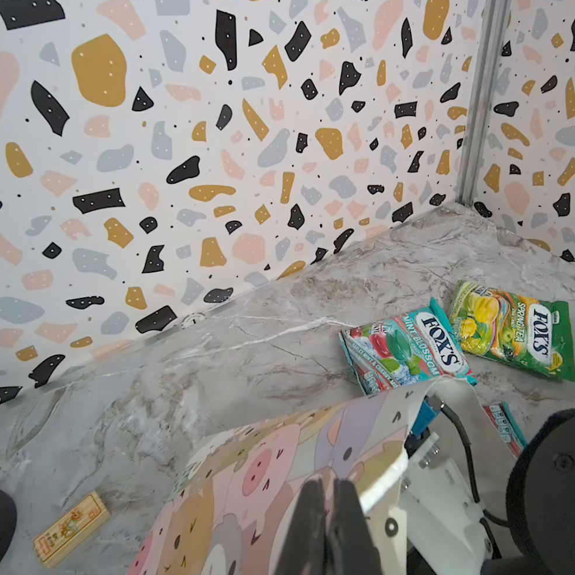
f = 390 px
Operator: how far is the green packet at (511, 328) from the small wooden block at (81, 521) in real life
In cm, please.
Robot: 53.3 centimetres
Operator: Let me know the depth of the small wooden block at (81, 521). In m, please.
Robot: 0.387 metres
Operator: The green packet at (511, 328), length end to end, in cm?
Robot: 16.2 centimetres
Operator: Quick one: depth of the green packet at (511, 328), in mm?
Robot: 527 millimetres
